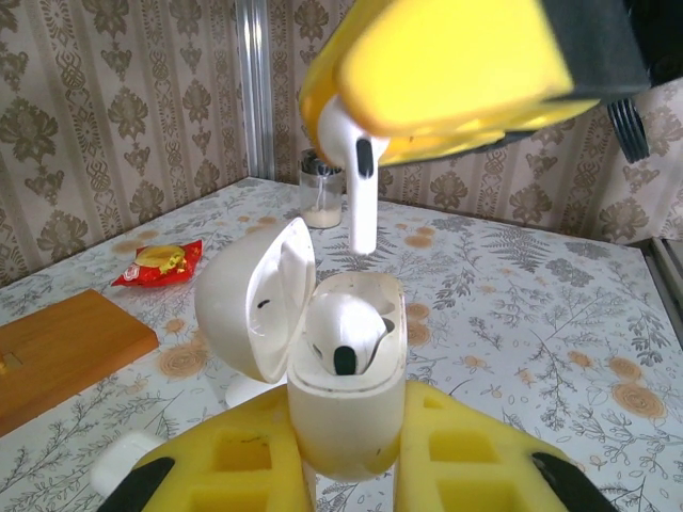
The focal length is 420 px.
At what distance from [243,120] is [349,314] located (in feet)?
2.76

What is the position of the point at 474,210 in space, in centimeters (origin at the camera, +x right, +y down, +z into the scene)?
(23.4, -8.3, 75.3)

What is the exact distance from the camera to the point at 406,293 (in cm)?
49.0

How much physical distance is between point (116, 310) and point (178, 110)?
15.69 inches

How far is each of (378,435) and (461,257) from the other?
1.746 feet

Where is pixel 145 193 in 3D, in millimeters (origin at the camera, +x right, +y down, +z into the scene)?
(-314, -99, 652)

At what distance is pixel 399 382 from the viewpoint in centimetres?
6.6

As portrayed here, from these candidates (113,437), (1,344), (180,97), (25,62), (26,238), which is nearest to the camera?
(113,437)

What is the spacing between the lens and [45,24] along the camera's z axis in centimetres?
47.6

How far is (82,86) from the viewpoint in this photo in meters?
0.53

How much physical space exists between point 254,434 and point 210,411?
0.29m

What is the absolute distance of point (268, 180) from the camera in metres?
0.84

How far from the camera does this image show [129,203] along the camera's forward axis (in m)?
0.63

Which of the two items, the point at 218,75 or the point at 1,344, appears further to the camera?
the point at 218,75

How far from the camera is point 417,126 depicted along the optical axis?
0.07 meters

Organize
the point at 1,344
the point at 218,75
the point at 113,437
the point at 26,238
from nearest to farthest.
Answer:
the point at 113,437 < the point at 1,344 < the point at 26,238 < the point at 218,75

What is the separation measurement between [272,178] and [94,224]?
39.8 centimetres

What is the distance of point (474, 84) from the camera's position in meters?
0.07

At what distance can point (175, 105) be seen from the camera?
66.9 cm

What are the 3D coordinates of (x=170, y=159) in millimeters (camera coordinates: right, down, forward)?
(-289, -160, 683)

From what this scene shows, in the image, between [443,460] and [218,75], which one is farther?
[218,75]

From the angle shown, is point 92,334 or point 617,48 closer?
point 617,48

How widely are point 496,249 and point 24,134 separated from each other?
0.62 m
